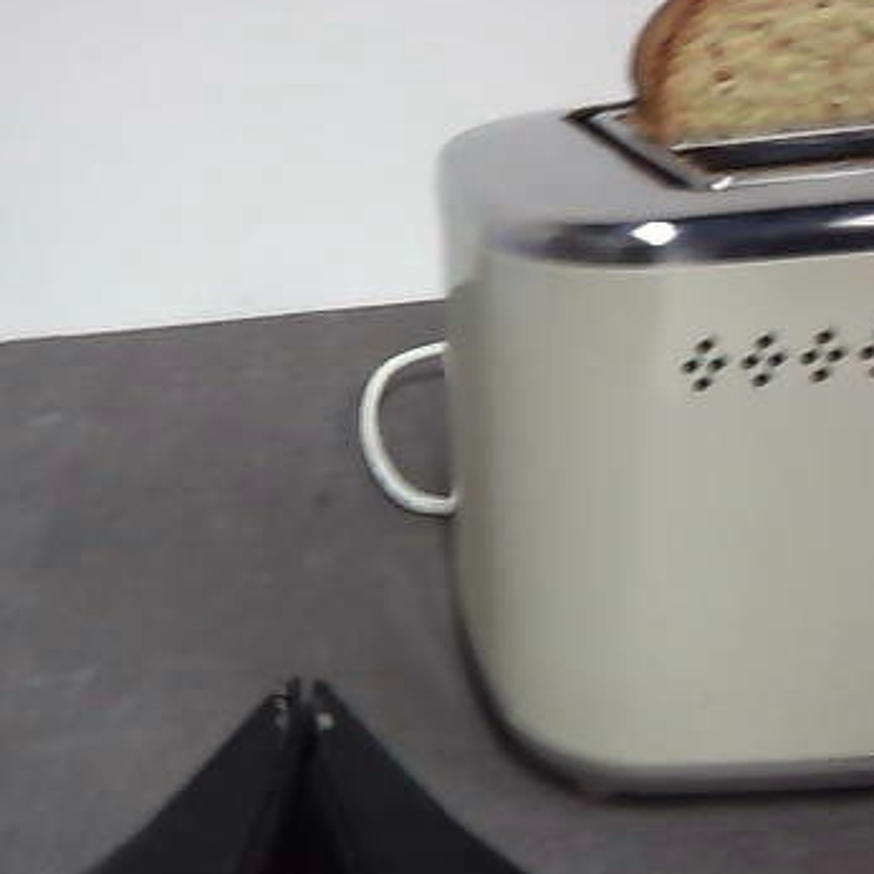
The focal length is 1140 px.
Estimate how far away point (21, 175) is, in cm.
73.9
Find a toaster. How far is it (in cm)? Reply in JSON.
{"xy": [789, 539], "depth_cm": 28.9}
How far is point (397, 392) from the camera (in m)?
0.64
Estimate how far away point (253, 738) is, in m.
0.11
